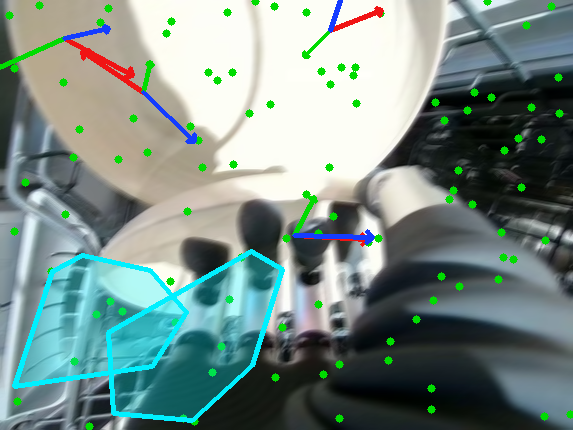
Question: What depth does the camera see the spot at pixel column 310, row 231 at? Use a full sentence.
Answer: From the viewpoint of this photo, the spot at pixel column 310, row 231 is 3.7 in away.

